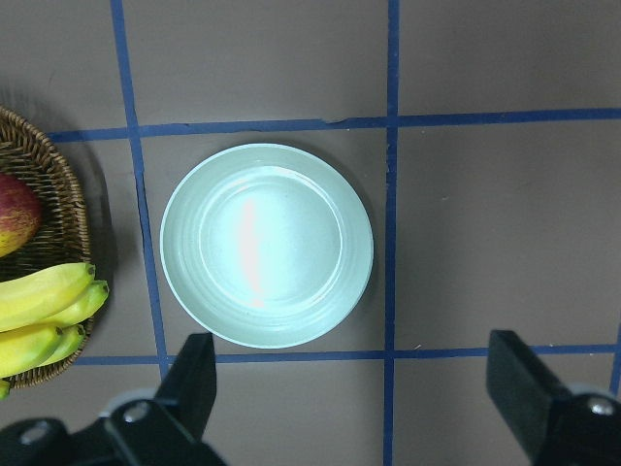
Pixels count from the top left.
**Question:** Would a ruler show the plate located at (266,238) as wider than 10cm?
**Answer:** Yes.

